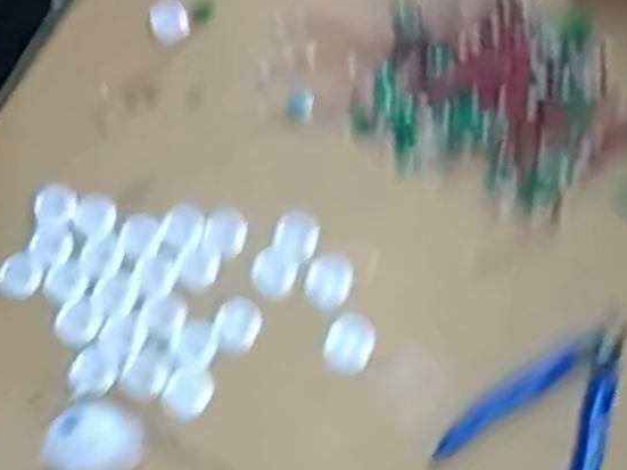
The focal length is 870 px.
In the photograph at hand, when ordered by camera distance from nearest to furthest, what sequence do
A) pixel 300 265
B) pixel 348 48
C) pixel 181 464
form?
pixel 181 464, pixel 300 265, pixel 348 48

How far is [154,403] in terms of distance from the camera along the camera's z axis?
428mm

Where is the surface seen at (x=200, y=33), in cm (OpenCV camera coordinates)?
(-6.8, -12.2, 52.2)

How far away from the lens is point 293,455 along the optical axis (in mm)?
429

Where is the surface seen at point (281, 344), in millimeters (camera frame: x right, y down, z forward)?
(-17, 56, 448)

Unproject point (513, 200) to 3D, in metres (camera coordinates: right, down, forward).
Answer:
(0.107, -0.018, 0.495)

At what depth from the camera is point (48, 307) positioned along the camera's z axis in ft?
1.446

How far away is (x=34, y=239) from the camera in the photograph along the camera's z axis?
0.455 metres

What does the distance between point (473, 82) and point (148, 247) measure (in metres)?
0.206

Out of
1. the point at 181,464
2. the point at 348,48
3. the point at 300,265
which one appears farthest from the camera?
the point at 348,48

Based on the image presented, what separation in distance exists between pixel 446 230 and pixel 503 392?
3.55 inches

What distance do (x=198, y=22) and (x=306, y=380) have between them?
22.8cm

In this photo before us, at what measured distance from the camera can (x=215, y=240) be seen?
0.462 m

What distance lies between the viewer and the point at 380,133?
501 millimetres

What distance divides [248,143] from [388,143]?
78mm

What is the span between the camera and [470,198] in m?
0.493

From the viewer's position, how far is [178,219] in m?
0.465

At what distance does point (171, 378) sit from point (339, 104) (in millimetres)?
182

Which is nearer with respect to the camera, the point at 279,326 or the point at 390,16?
the point at 279,326

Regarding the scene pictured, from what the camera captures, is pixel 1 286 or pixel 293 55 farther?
pixel 293 55

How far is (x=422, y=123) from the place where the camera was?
1.658 ft

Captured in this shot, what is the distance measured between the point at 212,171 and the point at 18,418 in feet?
0.586

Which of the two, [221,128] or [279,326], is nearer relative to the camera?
[279,326]
